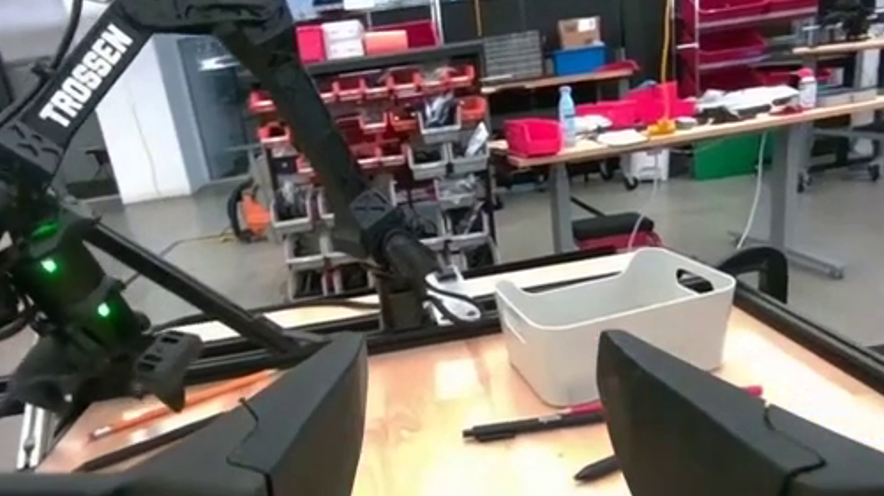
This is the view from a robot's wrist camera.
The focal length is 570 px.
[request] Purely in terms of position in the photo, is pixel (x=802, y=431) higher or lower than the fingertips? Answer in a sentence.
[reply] In the photo, pixel (x=802, y=431) appears lower than the fingertips.
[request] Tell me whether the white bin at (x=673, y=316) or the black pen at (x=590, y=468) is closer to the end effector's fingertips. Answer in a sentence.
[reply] The black pen is nearest.
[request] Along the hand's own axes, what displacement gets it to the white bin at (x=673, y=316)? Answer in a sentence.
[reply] It's 198 mm right, 160 mm down and 338 mm forward.
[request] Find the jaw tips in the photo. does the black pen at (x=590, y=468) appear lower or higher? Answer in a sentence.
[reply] The black pen at (x=590, y=468) is lower in the photo.
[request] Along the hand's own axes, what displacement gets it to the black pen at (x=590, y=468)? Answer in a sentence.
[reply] In the gripper's own frame, the offset from the fingertips to the black pen at (x=590, y=468) is 107 mm right, 231 mm down and 235 mm forward.
